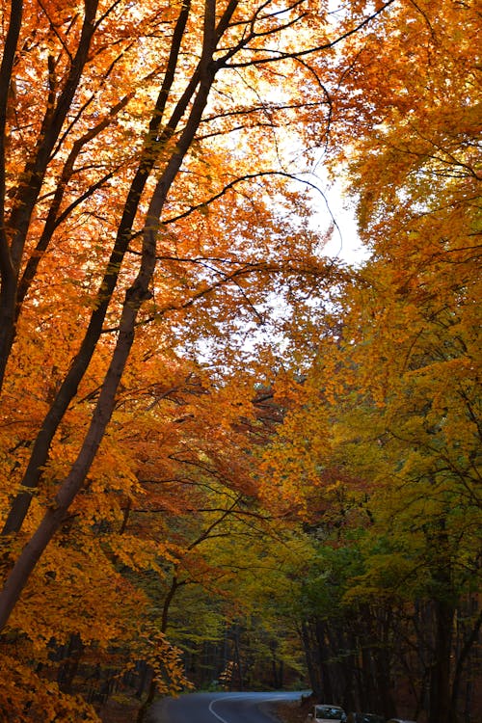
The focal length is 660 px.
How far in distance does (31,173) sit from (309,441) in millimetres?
5445

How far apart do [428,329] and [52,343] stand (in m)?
7.16

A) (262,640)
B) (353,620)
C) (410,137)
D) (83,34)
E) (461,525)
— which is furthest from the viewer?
(262,640)

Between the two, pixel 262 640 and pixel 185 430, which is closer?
pixel 185 430

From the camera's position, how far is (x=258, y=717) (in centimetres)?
2888

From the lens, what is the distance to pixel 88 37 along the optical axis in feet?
22.6

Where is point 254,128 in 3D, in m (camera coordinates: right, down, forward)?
(0.18, -3.23, 9.19)

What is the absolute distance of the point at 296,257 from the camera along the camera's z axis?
27.3ft

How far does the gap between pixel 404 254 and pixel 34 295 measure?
5.27m

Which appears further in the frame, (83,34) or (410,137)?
(410,137)

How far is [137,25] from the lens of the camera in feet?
27.8

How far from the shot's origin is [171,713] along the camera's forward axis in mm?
28781

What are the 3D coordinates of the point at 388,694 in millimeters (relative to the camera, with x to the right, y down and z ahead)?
(4396, 9960, 19797)

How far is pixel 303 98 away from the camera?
8.73 metres

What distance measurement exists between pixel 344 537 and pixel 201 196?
527 inches

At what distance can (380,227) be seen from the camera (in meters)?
11.7

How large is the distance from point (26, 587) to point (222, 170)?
5961 millimetres

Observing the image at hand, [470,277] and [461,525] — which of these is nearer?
[470,277]

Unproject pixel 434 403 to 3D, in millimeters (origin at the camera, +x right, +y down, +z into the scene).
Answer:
(2915, 632, 9984)

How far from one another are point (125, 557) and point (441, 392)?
5.26 meters

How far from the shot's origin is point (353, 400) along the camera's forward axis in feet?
53.4

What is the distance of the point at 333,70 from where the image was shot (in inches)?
323

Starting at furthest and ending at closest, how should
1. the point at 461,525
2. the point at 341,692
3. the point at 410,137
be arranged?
1. the point at 341,692
2. the point at 461,525
3. the point at 410,137
